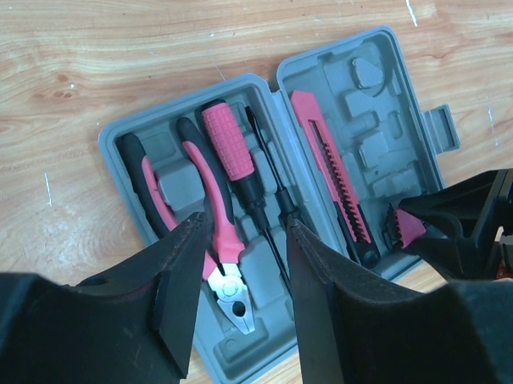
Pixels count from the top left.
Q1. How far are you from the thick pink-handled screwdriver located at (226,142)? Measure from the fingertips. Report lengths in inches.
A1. About 3.6 inches

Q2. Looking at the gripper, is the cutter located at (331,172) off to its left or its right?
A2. Right

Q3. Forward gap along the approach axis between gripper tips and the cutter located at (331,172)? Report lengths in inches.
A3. About 3.9 inches

